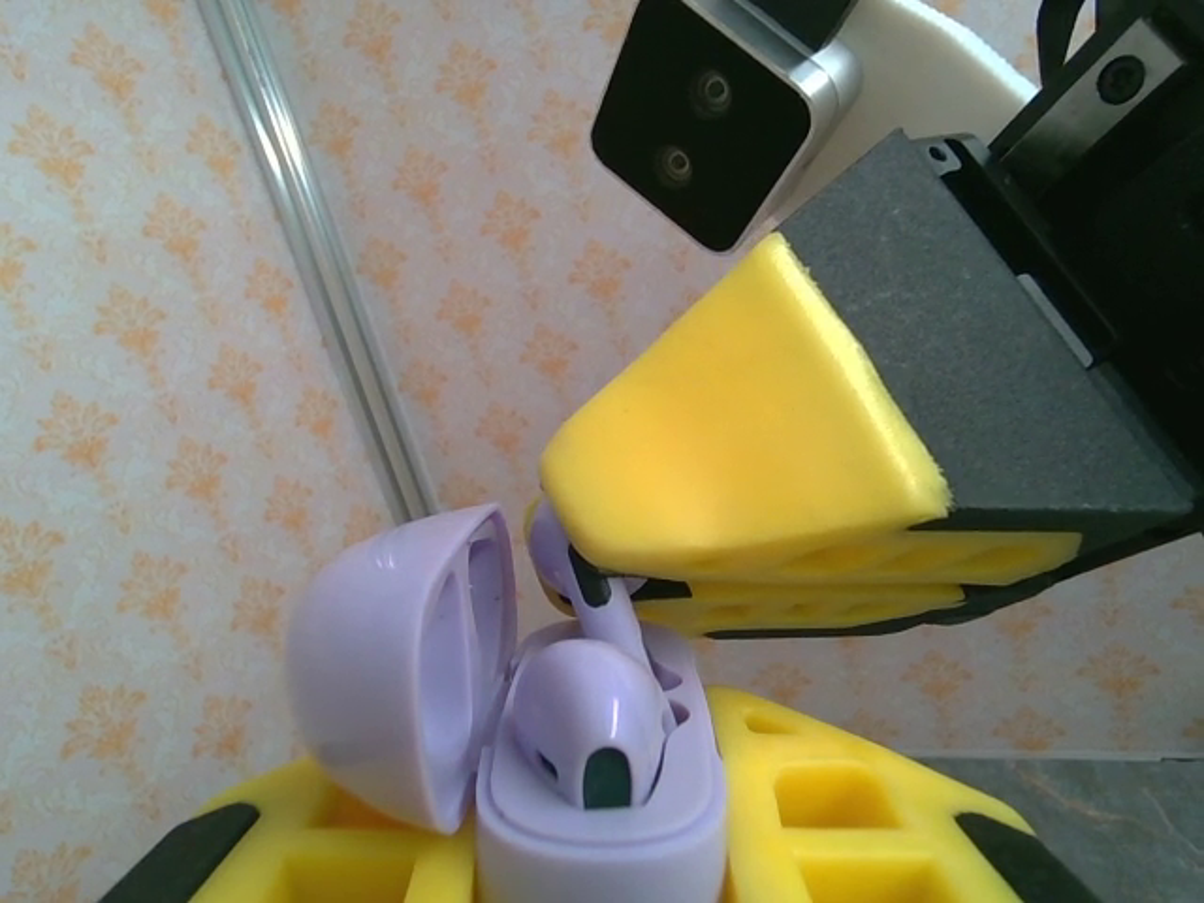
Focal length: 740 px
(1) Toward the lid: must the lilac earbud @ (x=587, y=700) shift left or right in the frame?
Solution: Left.
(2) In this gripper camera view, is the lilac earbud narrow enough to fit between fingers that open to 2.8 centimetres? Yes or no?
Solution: Yes.
